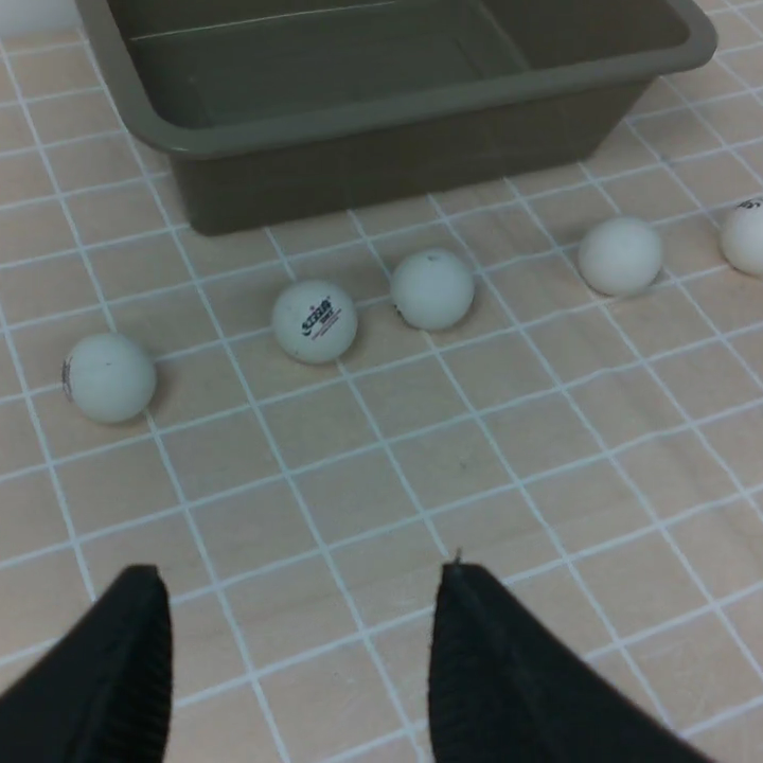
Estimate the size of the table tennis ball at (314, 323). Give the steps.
Physical size ~ 3.8 cm
Opposite edges: (314, 280), (314, 364)
Size in pixels = 364 - 280 = 84 px
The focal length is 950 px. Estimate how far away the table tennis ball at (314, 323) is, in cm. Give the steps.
Depth = focal length * physical size / size in pixels = 950 * 3.8 / 84 = 43.0 cm
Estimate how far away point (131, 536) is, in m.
0.40
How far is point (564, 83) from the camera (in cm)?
44.8
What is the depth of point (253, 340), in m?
0.46
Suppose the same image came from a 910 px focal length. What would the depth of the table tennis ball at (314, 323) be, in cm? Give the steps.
Depth = focal length * physical size / size in pixels = 910 * 3.8 / 84 = 41.2 cm
